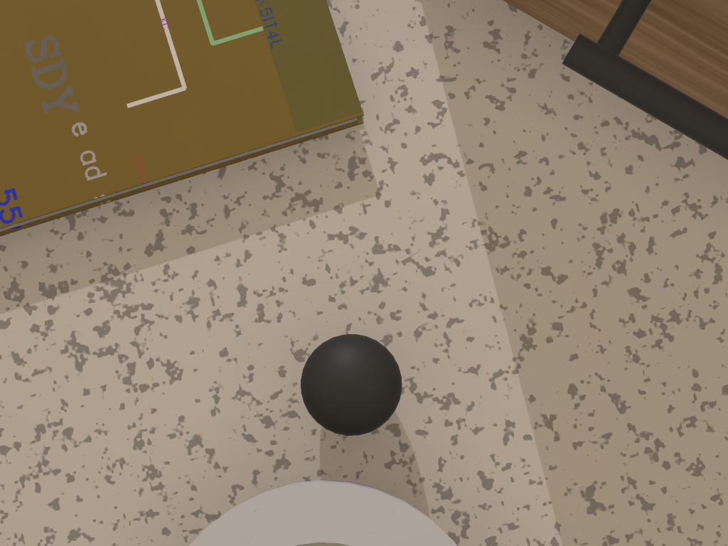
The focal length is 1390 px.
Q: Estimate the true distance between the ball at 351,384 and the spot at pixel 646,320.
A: 11.7 cm
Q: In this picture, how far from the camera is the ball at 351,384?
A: 47.4 cm
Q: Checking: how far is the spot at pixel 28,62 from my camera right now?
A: 51.1 cm
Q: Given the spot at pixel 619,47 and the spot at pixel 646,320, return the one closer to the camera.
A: the spot at pixel 619,47
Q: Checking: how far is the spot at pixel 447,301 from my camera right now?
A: 51.4 cm
